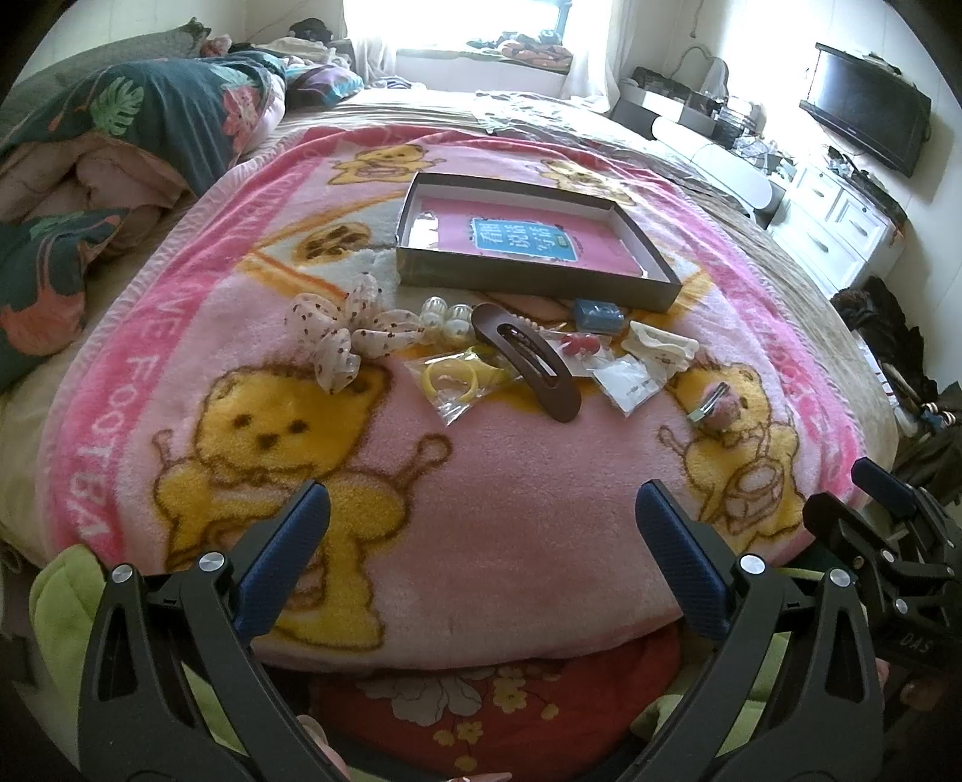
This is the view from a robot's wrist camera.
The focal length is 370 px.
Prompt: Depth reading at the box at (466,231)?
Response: ~41.8cm

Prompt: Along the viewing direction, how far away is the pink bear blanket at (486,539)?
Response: ~20.4cm

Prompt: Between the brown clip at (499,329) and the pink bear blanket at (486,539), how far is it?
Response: ~15.0cm

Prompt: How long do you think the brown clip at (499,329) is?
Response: ~11.0cm

